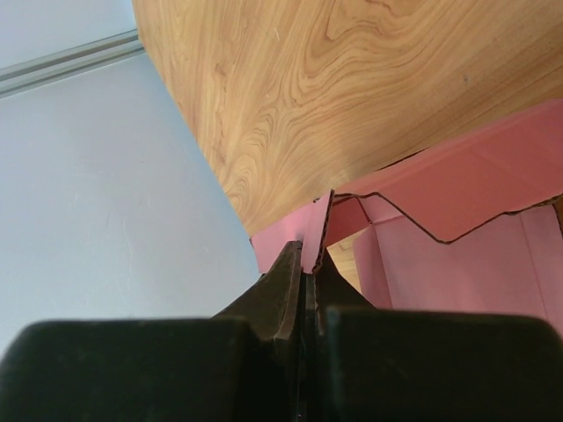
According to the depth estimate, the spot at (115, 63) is 69.3 centimetres from the camera.
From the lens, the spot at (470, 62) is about 13.4 centimetres away.
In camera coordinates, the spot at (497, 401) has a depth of 2.8 centimetres.
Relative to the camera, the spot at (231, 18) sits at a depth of 29.8 centimetres.
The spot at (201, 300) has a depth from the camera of 66.0 centimetres.
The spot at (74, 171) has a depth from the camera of 64.9 centimetres.
